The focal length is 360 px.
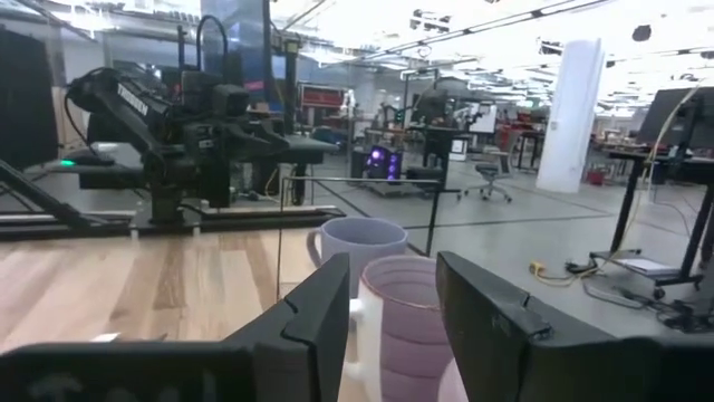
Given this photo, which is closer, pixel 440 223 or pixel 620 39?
pixel 440 223

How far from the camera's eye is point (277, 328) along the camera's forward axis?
6.1cm

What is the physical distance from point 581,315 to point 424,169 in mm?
2950

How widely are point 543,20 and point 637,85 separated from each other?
1.61m

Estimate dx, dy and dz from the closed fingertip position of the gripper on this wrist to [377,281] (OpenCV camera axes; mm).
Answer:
(5, 44, 177)

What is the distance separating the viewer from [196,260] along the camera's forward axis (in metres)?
0.60

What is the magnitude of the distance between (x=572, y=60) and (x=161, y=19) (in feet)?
18.04

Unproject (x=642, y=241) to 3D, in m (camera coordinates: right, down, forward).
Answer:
(2.621, 0.355, 3.312)

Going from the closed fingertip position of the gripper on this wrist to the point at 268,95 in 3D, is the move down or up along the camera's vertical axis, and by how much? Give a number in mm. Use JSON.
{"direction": "up", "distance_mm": 300}

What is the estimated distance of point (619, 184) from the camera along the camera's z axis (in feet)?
19.86

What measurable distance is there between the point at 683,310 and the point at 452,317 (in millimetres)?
3122

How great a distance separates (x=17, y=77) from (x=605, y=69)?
7064mm

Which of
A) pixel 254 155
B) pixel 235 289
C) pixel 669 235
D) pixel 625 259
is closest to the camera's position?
pixel 235 289

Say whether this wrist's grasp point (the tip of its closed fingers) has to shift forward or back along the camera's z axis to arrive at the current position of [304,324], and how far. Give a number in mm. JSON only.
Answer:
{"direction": "back", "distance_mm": 47}

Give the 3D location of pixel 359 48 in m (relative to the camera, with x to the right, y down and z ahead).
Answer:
(0.026, -2.426, 5.677)

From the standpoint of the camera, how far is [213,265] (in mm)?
585

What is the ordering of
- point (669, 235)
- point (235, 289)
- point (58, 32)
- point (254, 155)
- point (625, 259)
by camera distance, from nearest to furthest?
point (235, 289), point (254, 155), point (625, 259), point (669, 235), point (58, 32)

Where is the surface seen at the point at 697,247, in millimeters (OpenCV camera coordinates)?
(2416, 313, 2553)

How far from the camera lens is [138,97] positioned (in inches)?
27.11

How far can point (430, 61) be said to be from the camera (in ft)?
18.57

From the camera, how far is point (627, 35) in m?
4.95

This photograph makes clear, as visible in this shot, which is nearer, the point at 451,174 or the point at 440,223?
the point at 440,223

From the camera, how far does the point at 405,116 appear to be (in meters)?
5.33

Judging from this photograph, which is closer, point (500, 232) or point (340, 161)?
point (500, 232)

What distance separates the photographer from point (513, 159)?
5.81m

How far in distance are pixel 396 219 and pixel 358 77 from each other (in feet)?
9.32

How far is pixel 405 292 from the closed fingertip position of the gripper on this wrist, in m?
0.20
